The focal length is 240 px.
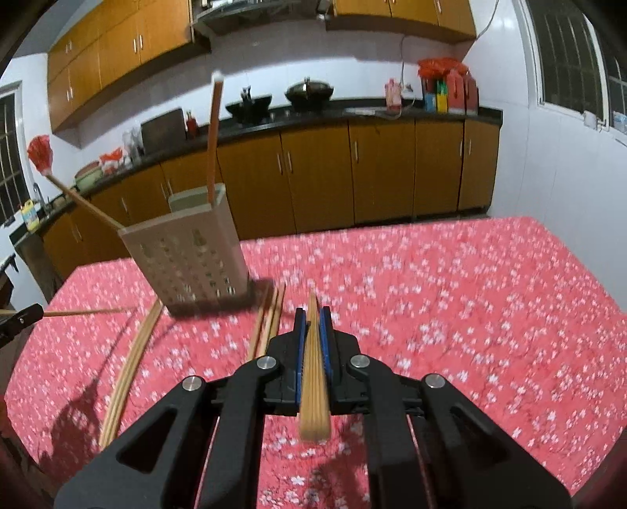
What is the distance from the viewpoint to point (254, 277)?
0.349m

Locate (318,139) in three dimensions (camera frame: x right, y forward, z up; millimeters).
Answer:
(29, 1244, 637)

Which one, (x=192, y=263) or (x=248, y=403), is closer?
(x=248, y=403)

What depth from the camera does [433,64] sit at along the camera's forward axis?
4.208 feet

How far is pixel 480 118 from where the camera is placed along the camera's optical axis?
116.5 centimetres

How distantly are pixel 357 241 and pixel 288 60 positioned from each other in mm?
1755

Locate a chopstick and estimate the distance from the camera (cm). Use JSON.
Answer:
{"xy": [313, 376], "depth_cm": 7.5}

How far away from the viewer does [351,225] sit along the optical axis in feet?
5.174

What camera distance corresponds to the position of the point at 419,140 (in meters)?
1.264

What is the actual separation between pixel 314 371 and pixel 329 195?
56.28 inches

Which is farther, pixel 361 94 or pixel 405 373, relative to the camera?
pixel 361 94

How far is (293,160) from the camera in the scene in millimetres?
1303

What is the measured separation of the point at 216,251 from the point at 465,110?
6.420 feet

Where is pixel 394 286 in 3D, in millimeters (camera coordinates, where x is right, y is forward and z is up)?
(106, 301, -42)

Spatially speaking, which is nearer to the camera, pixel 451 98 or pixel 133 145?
pixel 451 98

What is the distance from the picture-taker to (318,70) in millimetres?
1441

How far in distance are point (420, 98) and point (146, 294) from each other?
2202 millimetres

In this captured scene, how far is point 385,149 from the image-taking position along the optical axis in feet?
4.248
